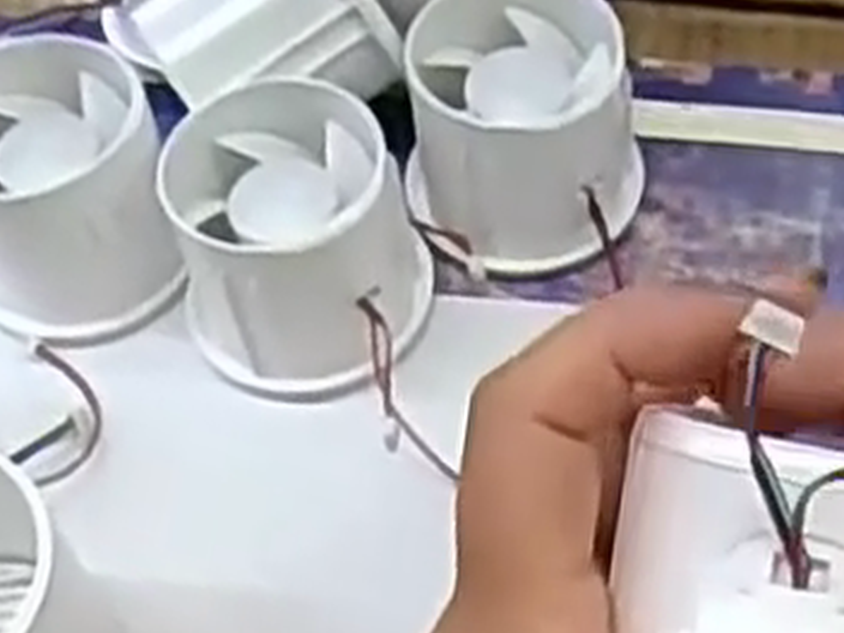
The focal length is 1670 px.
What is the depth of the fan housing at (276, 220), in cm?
38.8
